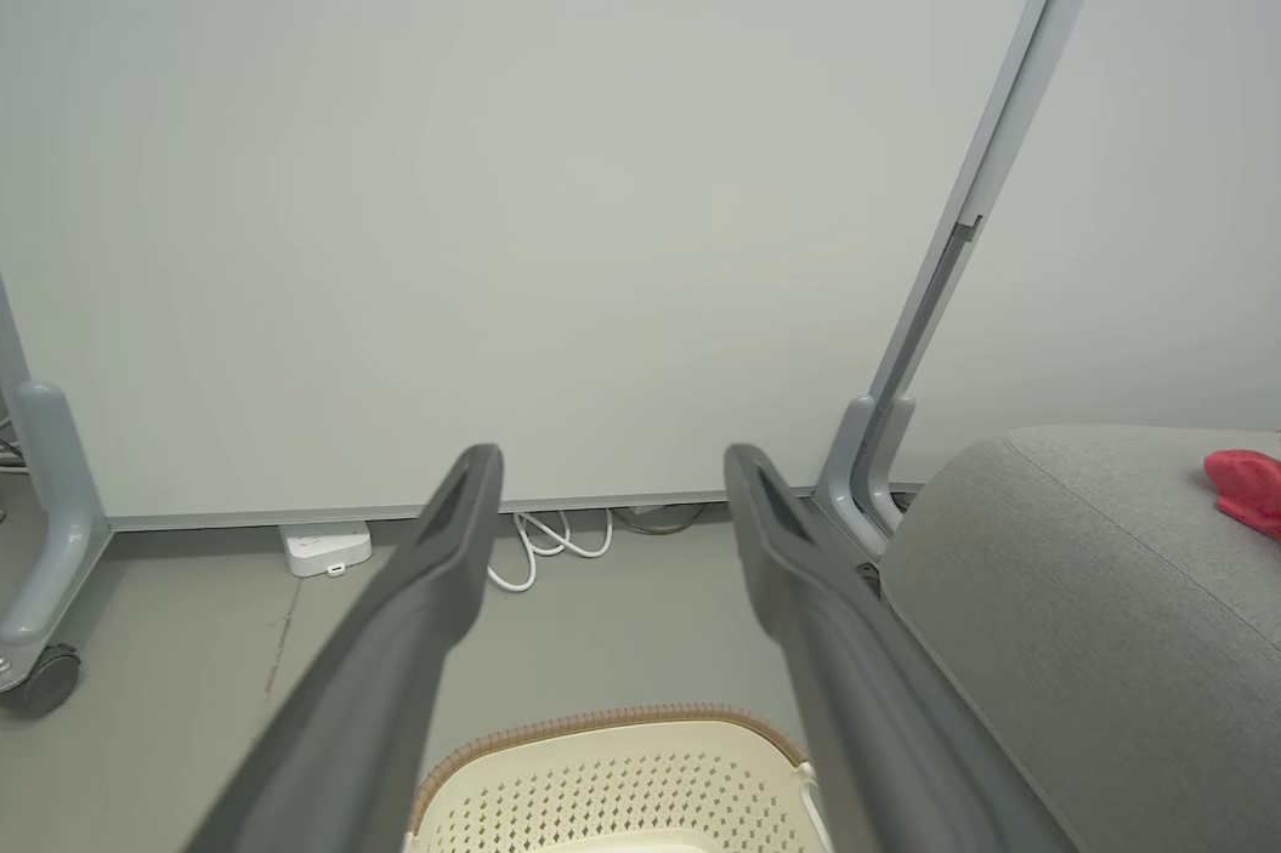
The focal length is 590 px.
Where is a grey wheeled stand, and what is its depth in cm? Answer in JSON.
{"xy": [27, 675], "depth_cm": 48.1}
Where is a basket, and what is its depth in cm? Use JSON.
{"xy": [652, 786], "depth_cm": 48.8}
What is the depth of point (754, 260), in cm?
68.2
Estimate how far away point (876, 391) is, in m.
0.852
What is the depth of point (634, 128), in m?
0.570
